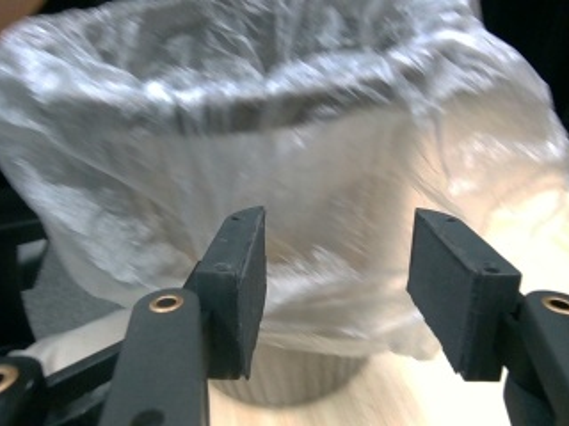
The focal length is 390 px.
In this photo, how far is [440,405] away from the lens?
0.961ft

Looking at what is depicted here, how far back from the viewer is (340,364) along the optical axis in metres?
0.30

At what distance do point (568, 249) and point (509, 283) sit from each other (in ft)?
1.40

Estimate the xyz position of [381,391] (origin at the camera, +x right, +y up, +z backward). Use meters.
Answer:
(0.078, -0.144, -0.307)

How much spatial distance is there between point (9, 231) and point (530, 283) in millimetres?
548

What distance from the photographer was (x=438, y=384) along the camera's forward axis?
30.5cm

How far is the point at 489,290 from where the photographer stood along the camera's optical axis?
0.07m

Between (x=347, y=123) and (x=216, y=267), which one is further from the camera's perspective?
(x=347, y=123)

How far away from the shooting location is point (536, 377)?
0.06 m

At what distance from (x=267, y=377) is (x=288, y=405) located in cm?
4.1

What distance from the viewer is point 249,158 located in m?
0.14

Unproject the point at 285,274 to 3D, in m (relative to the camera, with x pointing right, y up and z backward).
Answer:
(0.001, -0.026, -0.165)

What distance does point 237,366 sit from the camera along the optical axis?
7.7 cm

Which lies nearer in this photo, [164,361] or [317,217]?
[164,361]

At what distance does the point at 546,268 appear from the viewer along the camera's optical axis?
383 mm

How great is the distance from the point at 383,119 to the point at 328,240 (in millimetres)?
54

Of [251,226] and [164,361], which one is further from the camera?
[251,226]

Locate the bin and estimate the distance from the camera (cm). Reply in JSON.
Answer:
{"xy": [283, 378], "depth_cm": 28.5}
